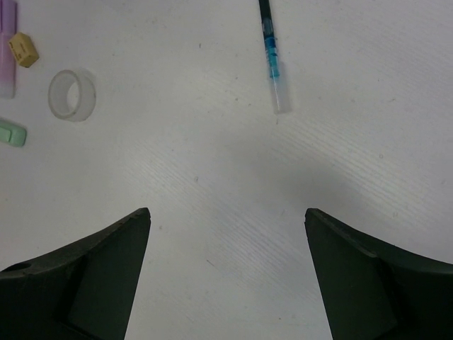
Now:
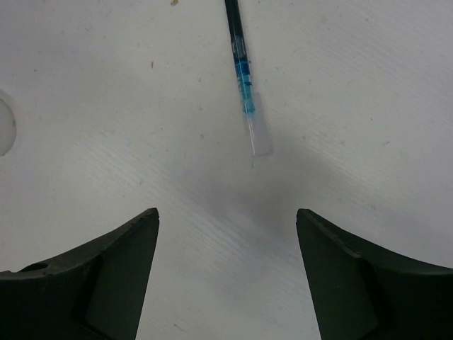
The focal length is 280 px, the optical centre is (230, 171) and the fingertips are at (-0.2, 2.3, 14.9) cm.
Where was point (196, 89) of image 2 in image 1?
[233, 63]
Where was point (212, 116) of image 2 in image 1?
[245, 83]
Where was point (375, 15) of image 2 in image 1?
out of view
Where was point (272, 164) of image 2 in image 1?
[293, 120]
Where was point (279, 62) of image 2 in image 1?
[300, 38]
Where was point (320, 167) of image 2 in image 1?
[334, 122]
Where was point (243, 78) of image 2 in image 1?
[270, 50]
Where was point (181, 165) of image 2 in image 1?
[218, 124]
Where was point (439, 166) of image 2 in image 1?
[441, 118]
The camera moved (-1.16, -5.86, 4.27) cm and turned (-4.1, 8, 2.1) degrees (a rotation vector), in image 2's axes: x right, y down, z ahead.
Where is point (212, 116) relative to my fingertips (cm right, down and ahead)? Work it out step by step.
Same point in image 1: (245, 83)
Lens distortion: small
Without the rotation = (245, 83) rotated by (4.1, -8, -2.1) degrees = (202, 60)
Parallax in y = 60 - 116 = -56 px
Pixels from centre = 60 - 171 = -111 px
Depth = (focal length * move down - pixels from centre * move ahead) / parallax = (280 * (-5.86) - (-111) * 4.27) / (-56) = (-1640.8 - (-473.97)) / (-56) = -1166.83 / (-56) = 20.8 cm
Right of the camera = (x - centre x) * depth / focal length = (212 - 230) * 20.8 / 280 = -1.3 cm
Down from the camera = (y - centre y) * depth / focal length = (116 - 171) * 20.8 / 280 = -4.1 cm
From the fingertips = (right, down, depth) - fingertips = (-1.3, -4.1, 20.8) - (-0.2, 2.3, 14.9) = (-1.1, -6.4, 5.9) cm
Would the fingertips close on that exact spot? no
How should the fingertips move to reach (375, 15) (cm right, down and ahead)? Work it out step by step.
Same point in image 1: out of view, so can't triangulate
Estimated depth ≈ 18.3 cm
Right of the camera ≈ 9.7 cm
Down from the camera ≈ -10.4 cm
From the fingertips = (right, down, depth) - fingertips = (9.7, -10.4, 18.3) - (-0.2, 2.3, 14.9) = (9.9, -12.7, 3.4) cm
Would the fingertips close on that exact spot? no
